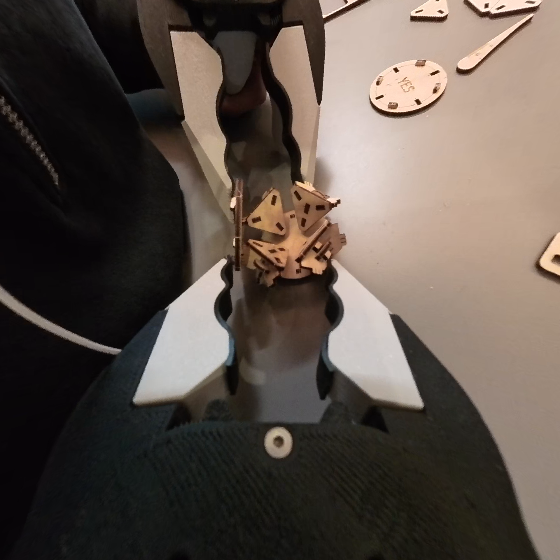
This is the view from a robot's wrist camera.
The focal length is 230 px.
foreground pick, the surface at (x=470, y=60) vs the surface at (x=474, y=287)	the surface at (x=474, y=287)
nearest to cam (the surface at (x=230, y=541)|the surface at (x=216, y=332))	the surface at (x=230, y=541)
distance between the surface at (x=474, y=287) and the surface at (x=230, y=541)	6 inches
